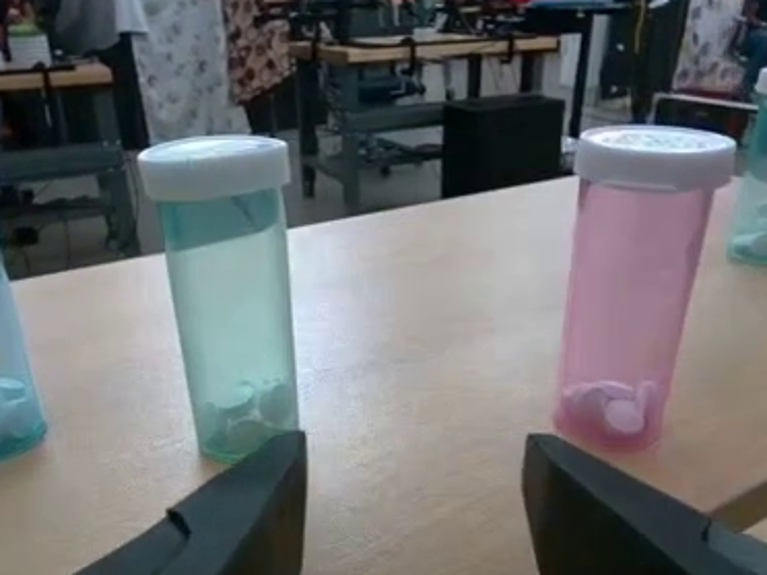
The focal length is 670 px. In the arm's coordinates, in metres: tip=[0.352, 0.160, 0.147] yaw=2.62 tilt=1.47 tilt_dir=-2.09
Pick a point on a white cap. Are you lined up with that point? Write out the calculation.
White cap: pixel (654, 159)
Spot straight below the gripper: (426, 531)
Offset right in the picture: about 0.041 m
Offset up in the picture: about 0.031 m
Picture right, in the arm's axes = (cos(yaw), sin(yaw)) = (cos(2.62), sin(2.62)) = (-0.867, 0.498)
Picture up, in the arm's axes = (-sin(yaw), cos(yaw)) = (-0.498, -0.867)
Move = offset right * picture right + offset up * picture up = 0.041 * (-0.867, 0.498) + 0.031 * (-0.498, -0.867) = (-0.051, -0.006) m
Target = tip + move = (0.352, 0.160) + (-0.051, -0.006) = (0.301, 0.154) m
Length of the move = sqrt((-0.051)^2 + (-0.006)^2) = 0.051 m
Lined up (within 0.02 m)? 0.051 >= 0.02, so no
